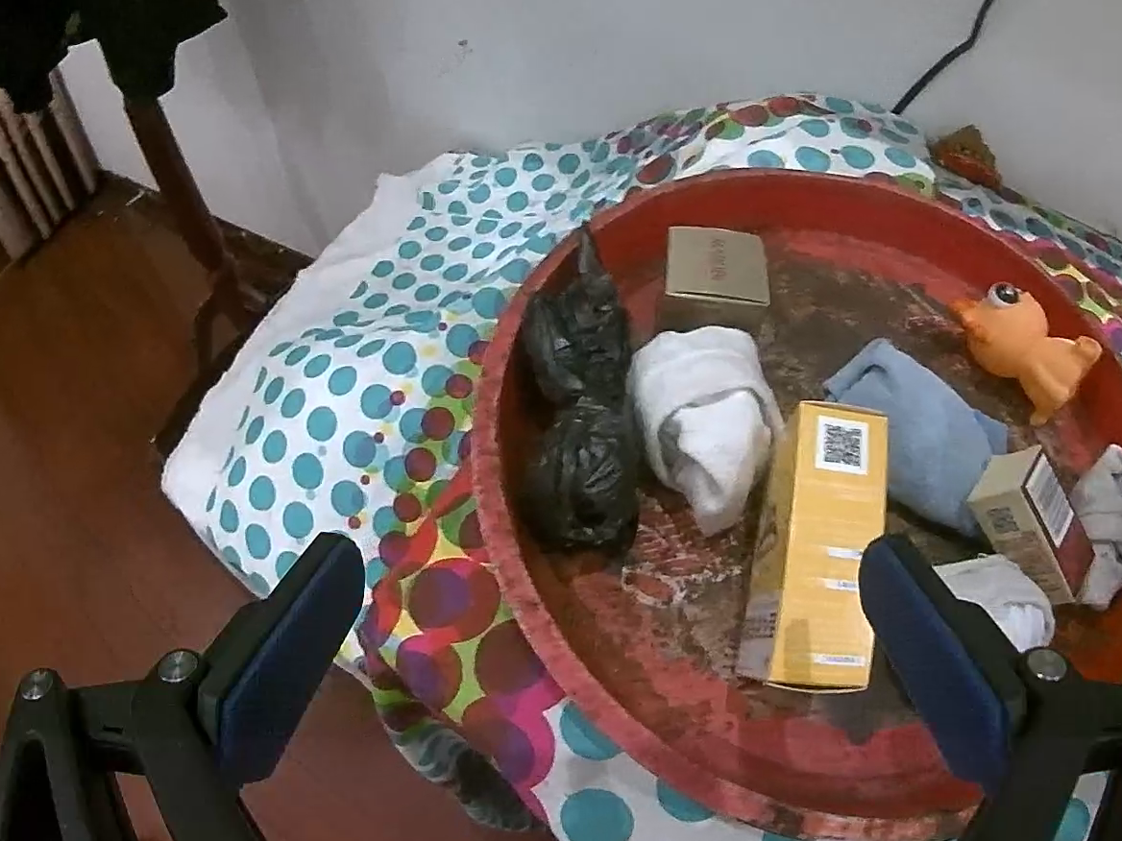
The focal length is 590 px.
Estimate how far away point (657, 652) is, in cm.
18.7
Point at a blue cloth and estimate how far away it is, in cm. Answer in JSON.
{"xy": [941, 445], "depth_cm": 20.6}
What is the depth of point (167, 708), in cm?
5.1
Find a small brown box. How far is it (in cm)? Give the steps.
Location: (718, 273)
Edges: (666, 277), (768, 283)
Size in pixels = √((768 − 666)² + (283 − 277)²) = 102 px
Real size ≈ 4.3 cm
Depth = focal length × real size / size in pixels = 590 × 4.3 / 102 = 24.9 cm
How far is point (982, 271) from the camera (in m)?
0.297
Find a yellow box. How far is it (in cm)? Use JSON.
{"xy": [808, 636], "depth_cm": 14.2}
